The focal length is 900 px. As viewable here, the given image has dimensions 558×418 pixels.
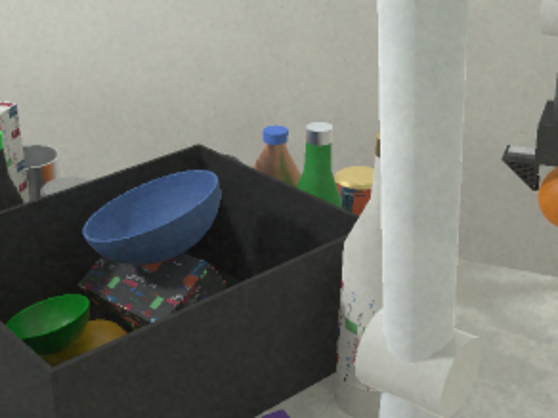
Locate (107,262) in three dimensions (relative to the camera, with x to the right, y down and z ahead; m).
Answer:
(-0.204, 0.064, 1.060)

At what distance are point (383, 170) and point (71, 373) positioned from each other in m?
0.31

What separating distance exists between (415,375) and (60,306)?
0.43 meters

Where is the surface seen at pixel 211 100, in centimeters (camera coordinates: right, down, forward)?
(-12.2, -19.4, 162.3)

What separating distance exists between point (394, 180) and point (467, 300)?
0.57 metres

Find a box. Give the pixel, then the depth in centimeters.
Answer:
(150, 287), 99.1 centimeters

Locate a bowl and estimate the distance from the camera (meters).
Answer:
(155, 210), 1.072 meters

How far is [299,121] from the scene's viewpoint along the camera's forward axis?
5.173ft

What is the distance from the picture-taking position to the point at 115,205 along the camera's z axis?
1059mm

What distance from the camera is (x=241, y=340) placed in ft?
2.89

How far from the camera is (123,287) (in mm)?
1013

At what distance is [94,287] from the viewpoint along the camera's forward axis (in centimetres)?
103.9

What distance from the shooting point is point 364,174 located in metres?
1.20

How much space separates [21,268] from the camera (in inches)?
40.38

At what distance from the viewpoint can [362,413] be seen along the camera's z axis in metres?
0.94
